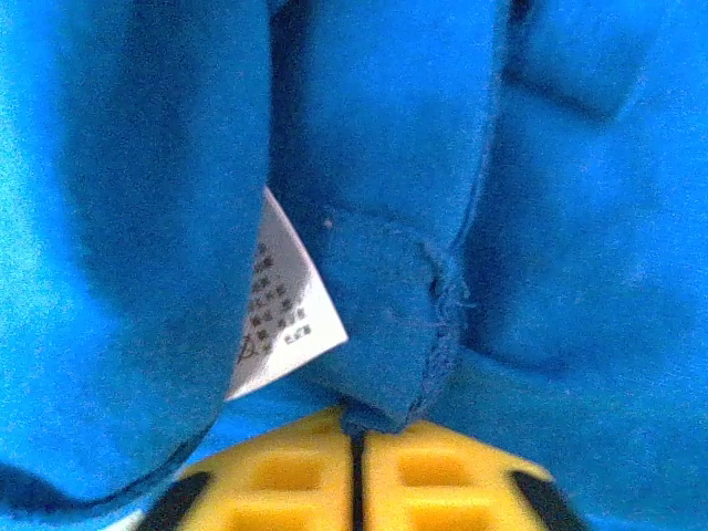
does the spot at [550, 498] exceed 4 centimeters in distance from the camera yep
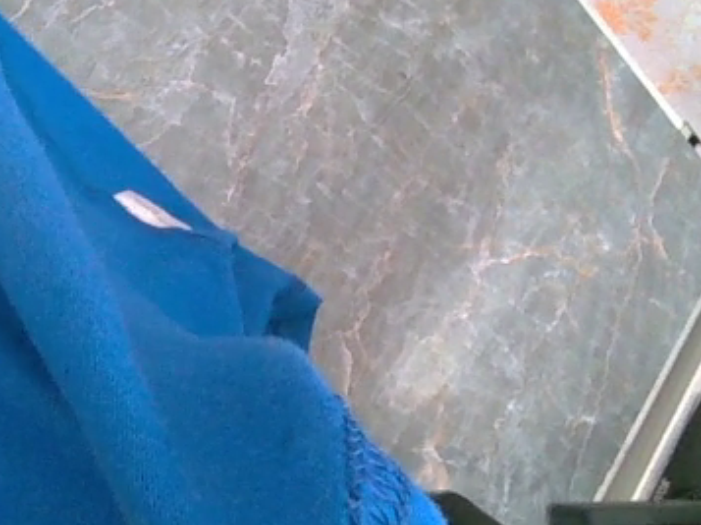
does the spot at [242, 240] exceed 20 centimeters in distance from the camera yep
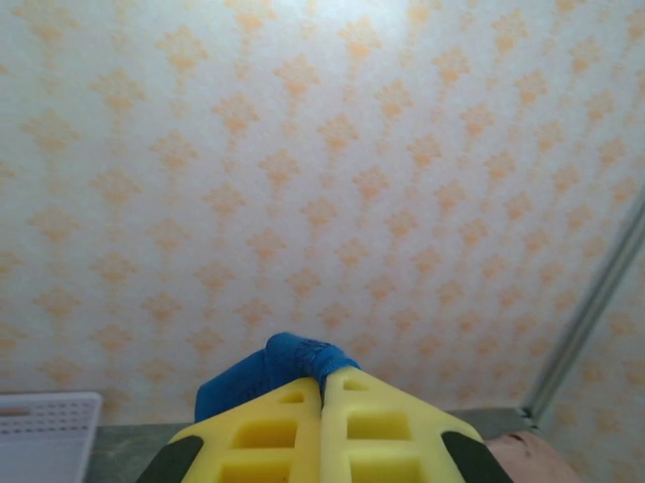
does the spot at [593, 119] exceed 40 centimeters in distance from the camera yep
